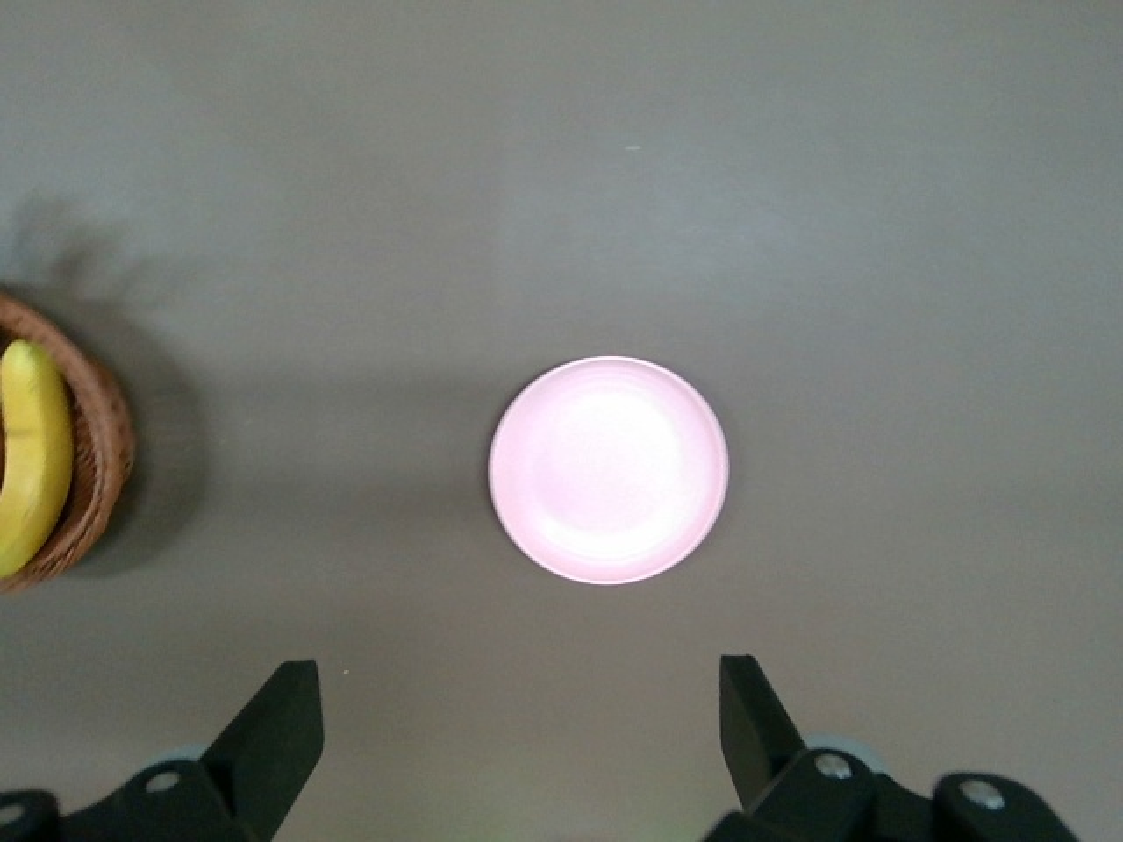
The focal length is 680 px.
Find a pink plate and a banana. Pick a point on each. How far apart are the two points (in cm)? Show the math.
Pink plate: at (609, 456), depth ≈ 58.2 cm
Banana: at (32, 393), depth ≈ 51.9 cm
Gap across the image ≈ 45.2 cm
Depth gap = 58.2 - 51.9 = 6.3 cm
Total distance = √(gap across the image² + depth gap²) = √(45.2² + 6.3²) = 45.6 cm
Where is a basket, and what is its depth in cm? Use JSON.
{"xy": [102, 425], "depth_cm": 51.3}
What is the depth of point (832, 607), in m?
0.61
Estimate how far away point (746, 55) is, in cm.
53.4
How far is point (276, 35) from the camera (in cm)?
53.4
